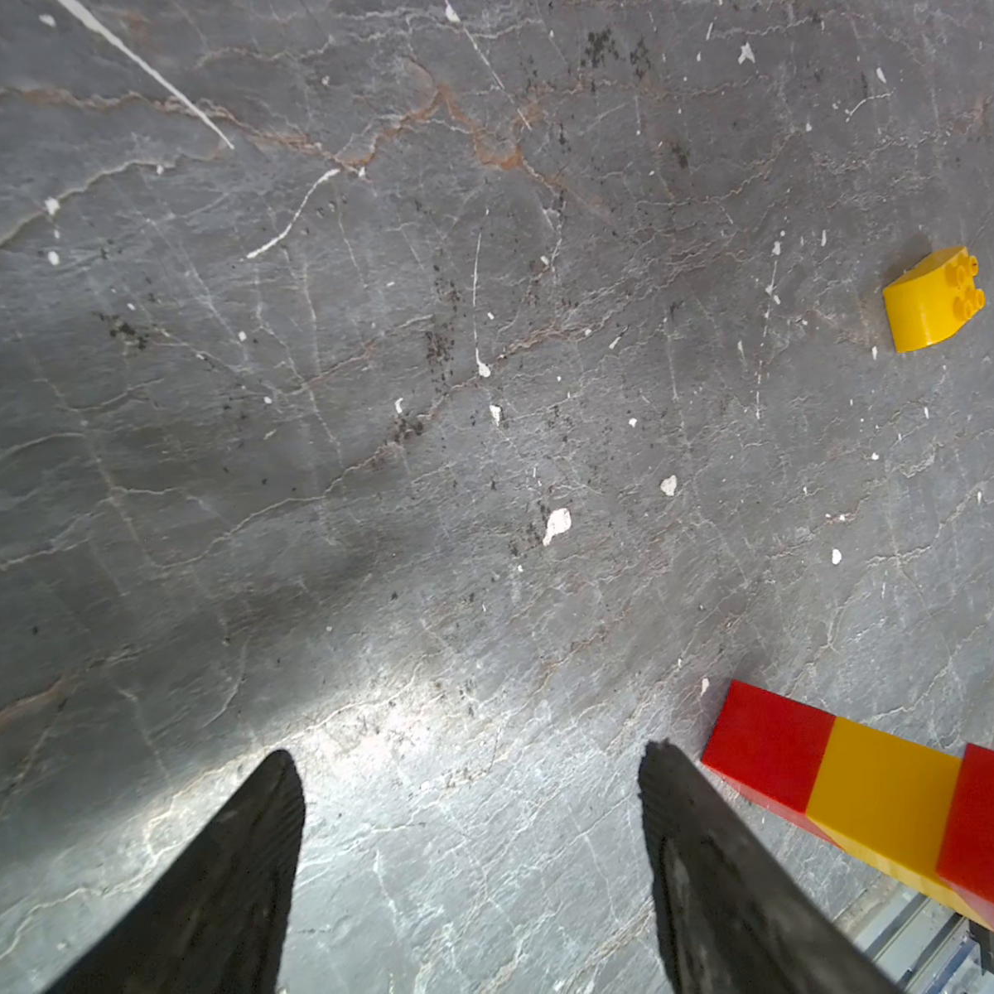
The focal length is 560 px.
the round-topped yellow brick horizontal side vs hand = Right.
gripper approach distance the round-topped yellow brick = 209 mm.
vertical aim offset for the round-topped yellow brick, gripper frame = Up by 40 mm.
